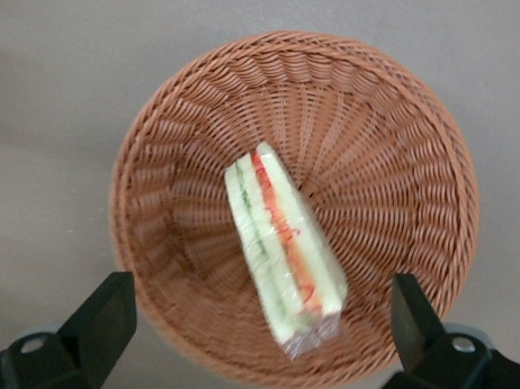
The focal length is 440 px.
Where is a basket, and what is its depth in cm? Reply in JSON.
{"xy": [409, 157], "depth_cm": 38.2}
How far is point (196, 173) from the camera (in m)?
0.385
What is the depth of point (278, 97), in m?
0.381
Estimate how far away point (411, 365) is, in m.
0.119
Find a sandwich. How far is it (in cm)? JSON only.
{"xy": [281, 259], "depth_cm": 30.1}
